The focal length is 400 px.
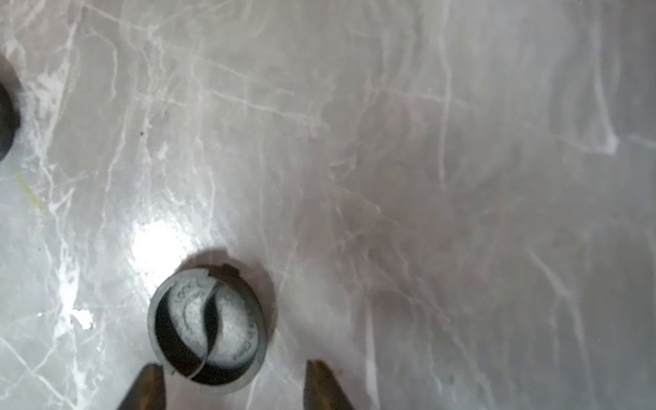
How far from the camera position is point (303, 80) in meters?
0.106

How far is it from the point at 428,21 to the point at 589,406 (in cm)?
9.8

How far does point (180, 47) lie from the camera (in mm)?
104

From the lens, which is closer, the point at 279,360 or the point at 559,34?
the point at 559,34

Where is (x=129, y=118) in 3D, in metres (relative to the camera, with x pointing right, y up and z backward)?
(-0.059, 0.024, -0.108)

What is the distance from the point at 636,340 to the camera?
4.72 inches

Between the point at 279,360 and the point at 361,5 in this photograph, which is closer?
the point at 361,5

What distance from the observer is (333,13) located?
10.2 cm

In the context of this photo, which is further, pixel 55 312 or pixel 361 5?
pixel 55 312

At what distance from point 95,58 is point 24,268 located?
73 mm

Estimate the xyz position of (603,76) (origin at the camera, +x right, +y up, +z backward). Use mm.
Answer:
(61, 28, -106)

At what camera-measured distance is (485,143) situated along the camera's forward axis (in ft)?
0.359

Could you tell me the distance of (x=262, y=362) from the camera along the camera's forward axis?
122 mm

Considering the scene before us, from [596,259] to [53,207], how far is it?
151 millimetres

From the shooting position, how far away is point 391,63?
0.344 ft

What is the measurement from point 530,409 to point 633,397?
22mm

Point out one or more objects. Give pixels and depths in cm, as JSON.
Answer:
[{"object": "black plug", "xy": [207, 336], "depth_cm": 12.2}]

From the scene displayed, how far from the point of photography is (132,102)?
10.7cm
